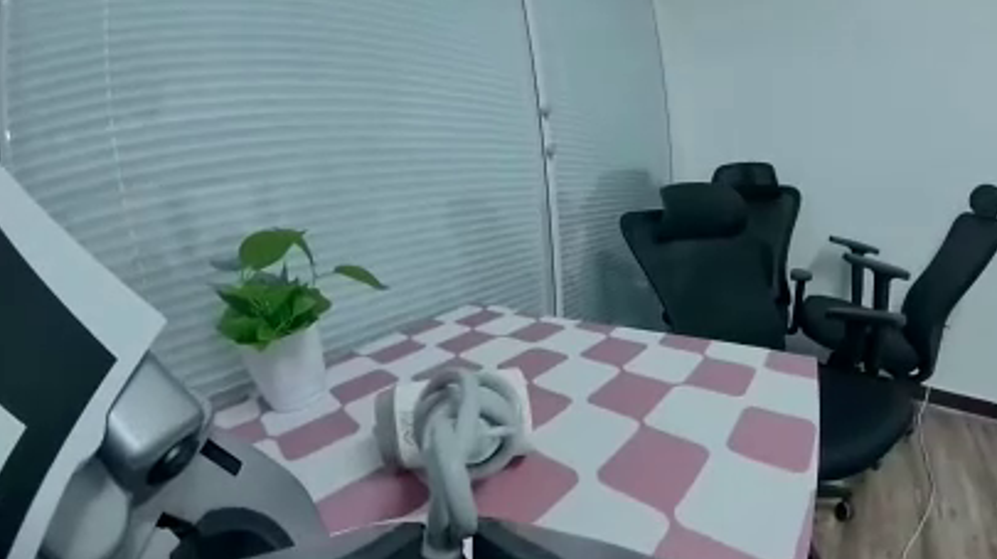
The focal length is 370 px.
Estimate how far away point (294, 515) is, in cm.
12.7
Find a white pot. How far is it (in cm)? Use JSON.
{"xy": [291, 368], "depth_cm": 40.7}
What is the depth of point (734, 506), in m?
0.202
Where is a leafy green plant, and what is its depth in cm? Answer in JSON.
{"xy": [269, 304], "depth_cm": 39.9}
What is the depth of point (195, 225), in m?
0.454
